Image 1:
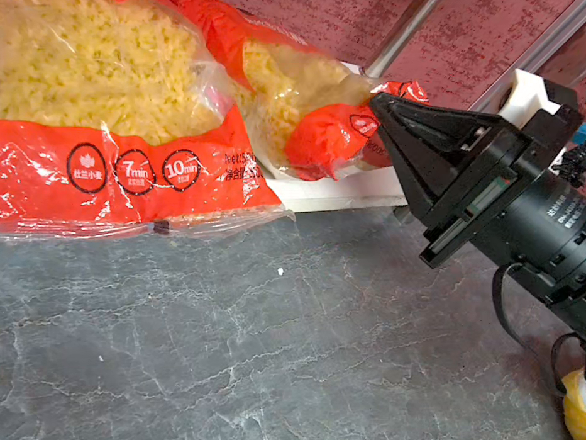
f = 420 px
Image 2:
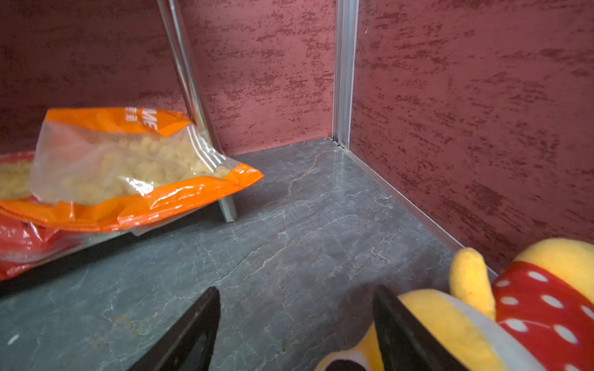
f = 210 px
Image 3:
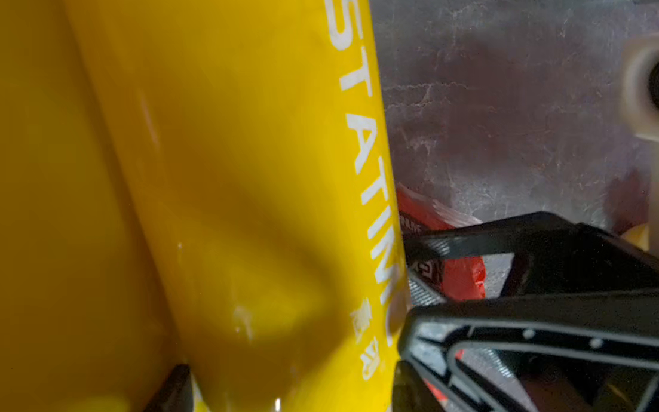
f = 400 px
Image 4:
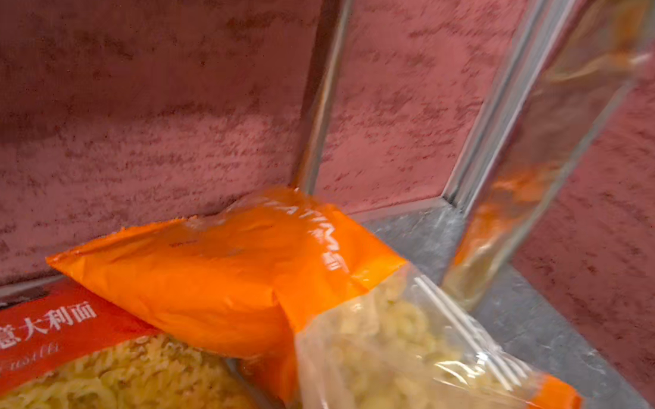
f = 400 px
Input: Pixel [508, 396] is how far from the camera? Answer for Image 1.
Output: 445 millimetres, roughly.
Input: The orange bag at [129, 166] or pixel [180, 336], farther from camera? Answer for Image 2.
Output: It's the orange bag at [129, 166].
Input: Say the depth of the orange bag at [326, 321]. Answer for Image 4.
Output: The orange bag at [326, 321] sits about 207 millimetres away.
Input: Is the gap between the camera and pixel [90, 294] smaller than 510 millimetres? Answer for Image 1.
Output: yes
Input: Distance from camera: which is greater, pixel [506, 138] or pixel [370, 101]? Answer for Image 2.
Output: Pixel [370, 101], I'd say.
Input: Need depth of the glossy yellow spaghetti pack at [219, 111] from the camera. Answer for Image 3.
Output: 75 millimetres, roughly.
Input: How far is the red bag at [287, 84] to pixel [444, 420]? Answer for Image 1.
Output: Approximately 291 millimetres.
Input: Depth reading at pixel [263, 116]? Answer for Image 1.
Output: Maybe 289 millimetres.
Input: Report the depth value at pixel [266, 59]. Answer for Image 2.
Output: 426 millimetres or so.
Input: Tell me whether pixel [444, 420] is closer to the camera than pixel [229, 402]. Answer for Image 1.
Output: no
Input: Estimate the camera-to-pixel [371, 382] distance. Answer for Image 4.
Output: It's 204 millimetres away.
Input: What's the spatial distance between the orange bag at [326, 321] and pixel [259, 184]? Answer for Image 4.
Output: Roughly 240 millimetres in a straight line.
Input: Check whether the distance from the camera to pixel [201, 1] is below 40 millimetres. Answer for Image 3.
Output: no
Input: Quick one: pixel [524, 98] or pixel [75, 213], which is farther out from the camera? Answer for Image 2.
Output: Pixel [524, 98] is deeper.
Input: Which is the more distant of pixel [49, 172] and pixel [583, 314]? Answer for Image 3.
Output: The more distant is pixel [583, 314].
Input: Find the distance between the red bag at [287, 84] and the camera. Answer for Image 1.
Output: It's about 304 millimetres away.
